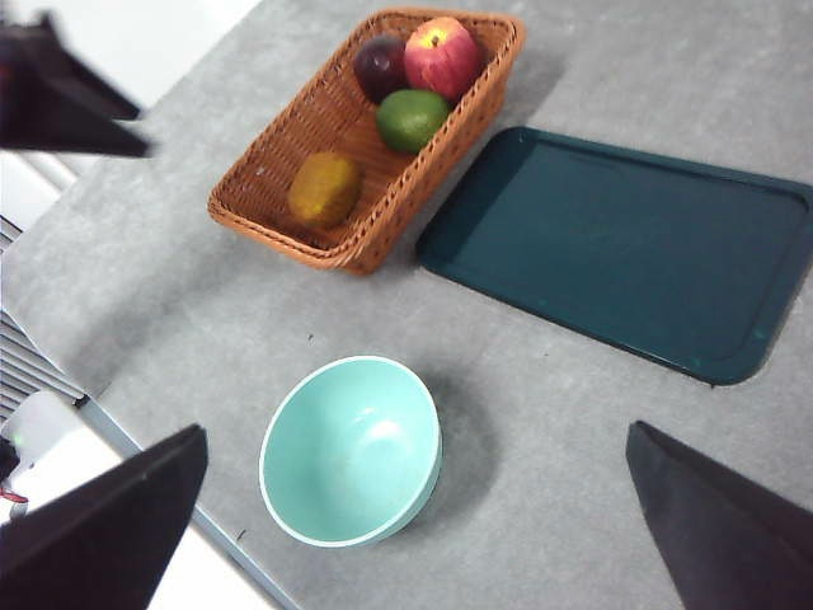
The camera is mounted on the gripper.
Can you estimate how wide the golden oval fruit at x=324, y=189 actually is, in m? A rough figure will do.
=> Around 0.06 m, I'd say.
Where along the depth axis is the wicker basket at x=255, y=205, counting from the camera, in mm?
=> Depth: 558 mm.
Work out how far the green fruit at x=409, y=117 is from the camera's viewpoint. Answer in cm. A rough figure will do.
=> Its depth is about 50 cm.
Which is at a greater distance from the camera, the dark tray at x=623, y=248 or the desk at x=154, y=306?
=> It's the desk.
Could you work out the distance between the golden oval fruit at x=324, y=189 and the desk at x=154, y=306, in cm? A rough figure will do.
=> They're about 22 cm apart.
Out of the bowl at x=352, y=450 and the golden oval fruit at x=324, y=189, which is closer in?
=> The closer one is the bowl.
